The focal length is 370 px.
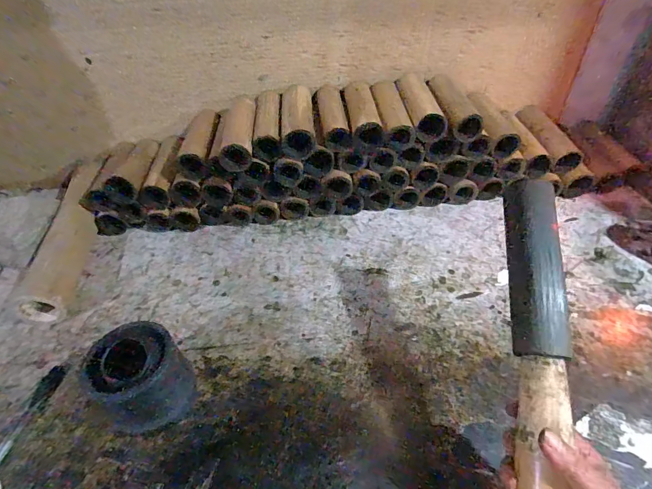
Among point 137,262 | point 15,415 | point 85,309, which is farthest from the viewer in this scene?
point 137,262

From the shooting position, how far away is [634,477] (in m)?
0.417

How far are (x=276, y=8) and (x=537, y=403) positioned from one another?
2.329ft

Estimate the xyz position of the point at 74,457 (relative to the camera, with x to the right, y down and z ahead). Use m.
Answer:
(-0.301, 0.254, 0.447)

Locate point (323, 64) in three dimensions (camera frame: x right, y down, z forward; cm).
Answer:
(-0.6, -35.2, 73.2)

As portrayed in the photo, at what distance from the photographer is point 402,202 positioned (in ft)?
2.459

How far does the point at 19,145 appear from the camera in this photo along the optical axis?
2.634 feet

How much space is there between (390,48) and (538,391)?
643 mm

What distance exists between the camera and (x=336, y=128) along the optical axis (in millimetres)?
634

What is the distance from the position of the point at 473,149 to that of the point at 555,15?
293 millimetres

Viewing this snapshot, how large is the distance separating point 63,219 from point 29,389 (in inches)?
12.47

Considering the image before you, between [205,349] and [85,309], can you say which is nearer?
[205,349]

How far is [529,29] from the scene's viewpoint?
0.706 meters

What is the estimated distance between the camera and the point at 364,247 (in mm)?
686

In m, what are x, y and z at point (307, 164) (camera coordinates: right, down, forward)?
(-0.033, -0.144, 0.670)

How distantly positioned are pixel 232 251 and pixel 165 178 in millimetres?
177

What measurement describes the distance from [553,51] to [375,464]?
0.787 metres

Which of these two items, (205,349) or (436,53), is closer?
(205,349)

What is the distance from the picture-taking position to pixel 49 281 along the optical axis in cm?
63.9

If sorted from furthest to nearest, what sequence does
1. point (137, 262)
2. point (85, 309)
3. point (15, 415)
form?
point (137, 262) > point (85, 309) > point (15, 415)

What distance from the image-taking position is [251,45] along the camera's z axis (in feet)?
2.267

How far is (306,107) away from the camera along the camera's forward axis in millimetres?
684

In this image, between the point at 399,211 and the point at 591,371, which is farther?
the point at 399,211
